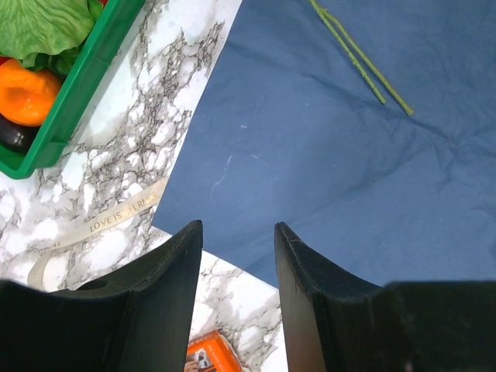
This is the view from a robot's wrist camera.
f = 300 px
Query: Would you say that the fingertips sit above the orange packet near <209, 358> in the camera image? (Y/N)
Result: Y
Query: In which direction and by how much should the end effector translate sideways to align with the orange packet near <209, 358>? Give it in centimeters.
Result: 4.8 cm to the left
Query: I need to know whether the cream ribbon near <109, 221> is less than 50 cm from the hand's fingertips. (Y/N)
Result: Y
